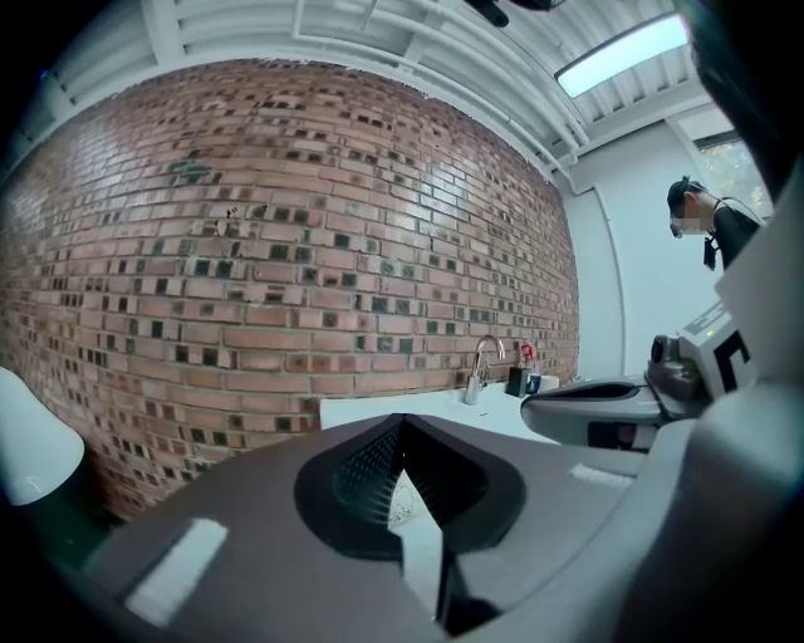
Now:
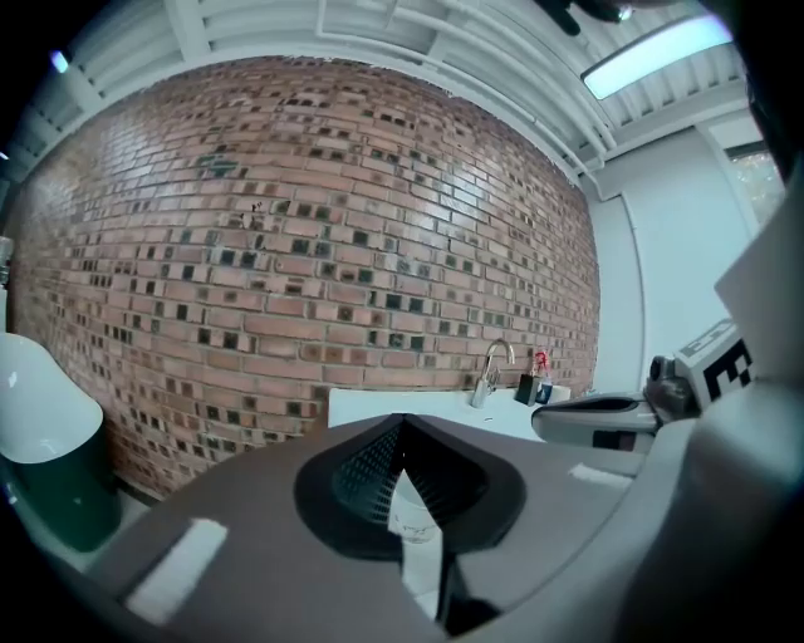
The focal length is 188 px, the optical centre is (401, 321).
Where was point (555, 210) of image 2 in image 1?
[531, 206]
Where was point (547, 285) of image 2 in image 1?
[527, 279]
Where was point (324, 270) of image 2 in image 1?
[306, 276]
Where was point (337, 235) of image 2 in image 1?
[317, 239]
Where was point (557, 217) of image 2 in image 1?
[533, 213]
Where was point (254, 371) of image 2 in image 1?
[237, 387]
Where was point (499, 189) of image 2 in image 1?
[477, 187]
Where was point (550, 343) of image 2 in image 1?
[534, 335]
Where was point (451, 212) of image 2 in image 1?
[432, 212]
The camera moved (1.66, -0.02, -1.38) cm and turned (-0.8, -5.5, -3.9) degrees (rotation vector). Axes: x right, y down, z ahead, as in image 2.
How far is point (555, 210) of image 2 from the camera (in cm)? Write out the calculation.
Match in image 1: (531, 206)
Lens distortion: too large to triangulate
Estimated depth ≈ 92.5 cm
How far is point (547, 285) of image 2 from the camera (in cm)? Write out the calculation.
Match in image 1: (527, 279)
Lens distortion: too large to triangulate
Estimated depth ≈ 84.8 cm
